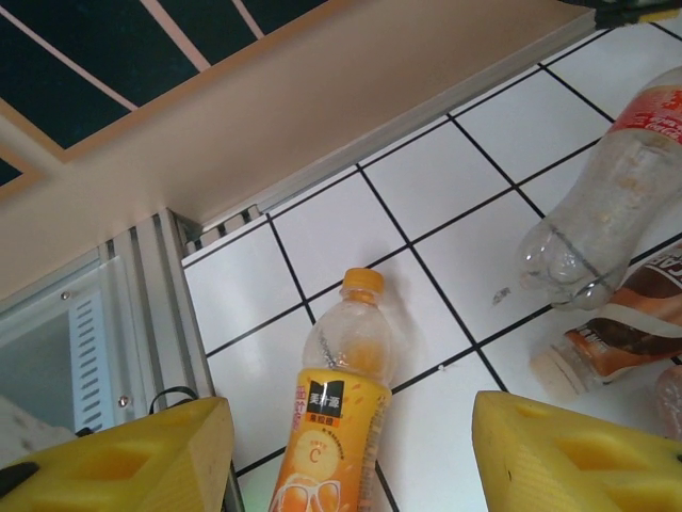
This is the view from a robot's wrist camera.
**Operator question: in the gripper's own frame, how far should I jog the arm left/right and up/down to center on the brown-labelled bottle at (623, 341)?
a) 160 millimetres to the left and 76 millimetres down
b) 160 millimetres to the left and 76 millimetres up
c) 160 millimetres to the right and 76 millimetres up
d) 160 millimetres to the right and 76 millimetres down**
d

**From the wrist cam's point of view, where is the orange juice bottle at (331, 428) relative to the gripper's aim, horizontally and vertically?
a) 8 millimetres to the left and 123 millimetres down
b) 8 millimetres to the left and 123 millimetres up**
a

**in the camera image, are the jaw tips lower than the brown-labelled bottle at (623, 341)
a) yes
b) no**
a

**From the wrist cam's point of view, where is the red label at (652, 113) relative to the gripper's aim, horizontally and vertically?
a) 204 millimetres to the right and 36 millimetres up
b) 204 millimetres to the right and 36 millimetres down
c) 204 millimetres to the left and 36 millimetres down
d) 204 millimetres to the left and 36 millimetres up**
a

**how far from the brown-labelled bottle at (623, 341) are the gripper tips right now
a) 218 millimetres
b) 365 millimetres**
a

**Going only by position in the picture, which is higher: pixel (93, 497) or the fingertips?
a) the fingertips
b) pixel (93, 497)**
a

